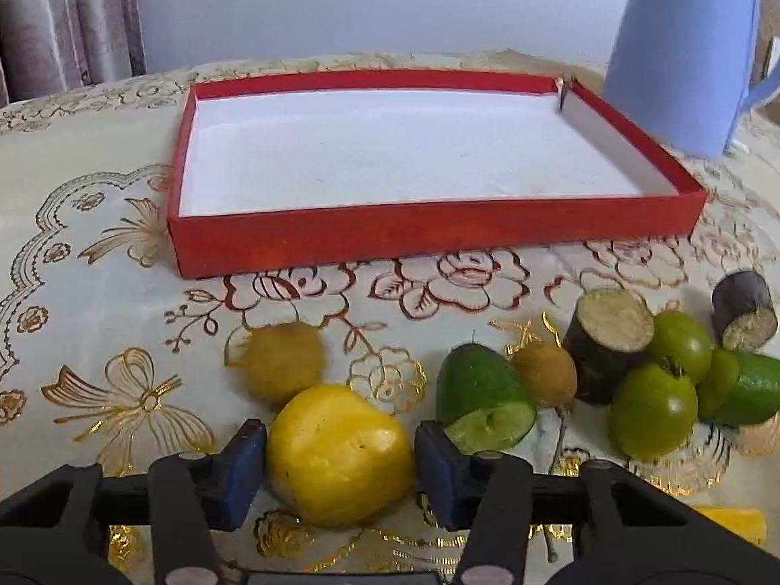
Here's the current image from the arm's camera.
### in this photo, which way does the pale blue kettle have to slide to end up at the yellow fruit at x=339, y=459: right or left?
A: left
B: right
A

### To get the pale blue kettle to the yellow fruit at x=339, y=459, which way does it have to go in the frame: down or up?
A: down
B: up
A

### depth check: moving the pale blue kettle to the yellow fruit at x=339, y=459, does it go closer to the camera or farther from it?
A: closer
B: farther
A

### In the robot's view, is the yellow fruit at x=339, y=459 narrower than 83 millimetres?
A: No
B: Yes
B

